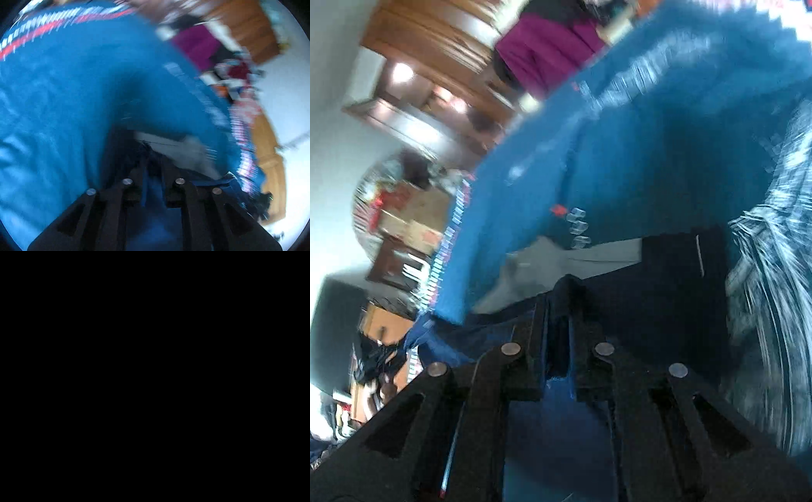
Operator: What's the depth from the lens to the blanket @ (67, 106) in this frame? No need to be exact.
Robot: 0.15 m
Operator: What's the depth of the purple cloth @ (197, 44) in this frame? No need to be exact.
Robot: 0.96 m
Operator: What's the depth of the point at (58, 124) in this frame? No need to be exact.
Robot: 0.13 m
